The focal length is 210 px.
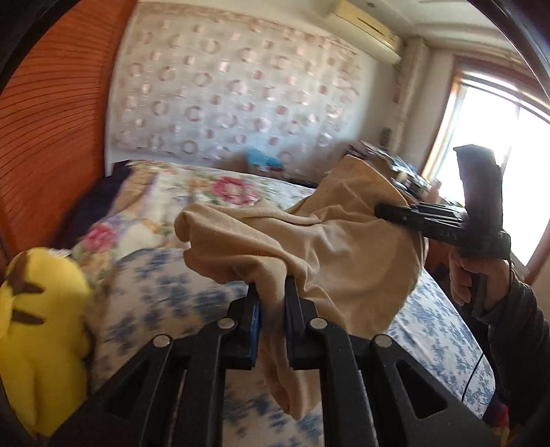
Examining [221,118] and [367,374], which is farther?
[221,118]

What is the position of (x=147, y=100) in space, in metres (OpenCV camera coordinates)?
(-1.066, -1.088, 1.323)

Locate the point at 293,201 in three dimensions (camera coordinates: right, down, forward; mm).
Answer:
(120, -158, 1227)

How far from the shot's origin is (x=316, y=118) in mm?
1798

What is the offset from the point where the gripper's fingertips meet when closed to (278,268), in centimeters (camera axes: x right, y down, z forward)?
(0.3, -1.2, -1.3)

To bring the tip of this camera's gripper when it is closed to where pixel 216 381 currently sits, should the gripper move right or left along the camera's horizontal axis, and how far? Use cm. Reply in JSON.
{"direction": "left", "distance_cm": 1.7}

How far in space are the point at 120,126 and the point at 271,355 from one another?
2099 millimetres

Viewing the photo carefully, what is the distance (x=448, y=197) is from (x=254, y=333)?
76.30 inches

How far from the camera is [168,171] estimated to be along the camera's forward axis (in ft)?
3.37

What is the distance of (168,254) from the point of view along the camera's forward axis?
28.9 centimetres

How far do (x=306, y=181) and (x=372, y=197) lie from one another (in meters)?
1.98

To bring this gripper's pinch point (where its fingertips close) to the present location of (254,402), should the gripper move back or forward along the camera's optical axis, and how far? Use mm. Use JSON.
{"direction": "forward", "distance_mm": 24}

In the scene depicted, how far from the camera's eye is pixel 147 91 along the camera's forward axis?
4.181ft

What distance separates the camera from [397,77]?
160.4 cm

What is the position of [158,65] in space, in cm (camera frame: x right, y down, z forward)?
(-94.8, -134.8, 116.2)

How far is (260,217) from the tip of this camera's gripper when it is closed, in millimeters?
54

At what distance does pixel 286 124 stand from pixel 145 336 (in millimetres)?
1970

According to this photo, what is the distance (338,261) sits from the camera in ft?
0.65

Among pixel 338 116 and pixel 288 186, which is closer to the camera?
pixel 288 186

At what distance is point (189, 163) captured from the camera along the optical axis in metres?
1.78

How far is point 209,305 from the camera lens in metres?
0.24

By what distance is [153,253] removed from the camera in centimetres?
27.7

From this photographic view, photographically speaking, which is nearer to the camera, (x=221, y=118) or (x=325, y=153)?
(x=221, y=118)

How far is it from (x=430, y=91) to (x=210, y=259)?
2.43 metres

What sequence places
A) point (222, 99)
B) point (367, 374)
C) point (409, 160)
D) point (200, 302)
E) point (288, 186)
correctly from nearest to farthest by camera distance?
point (367, 374), point (200, 302), point (288, 186), point (222, 99), point (409, 160)

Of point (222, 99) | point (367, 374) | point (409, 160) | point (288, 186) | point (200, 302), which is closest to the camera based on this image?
point (367, 374)

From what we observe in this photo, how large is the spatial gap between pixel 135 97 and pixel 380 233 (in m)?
2.01
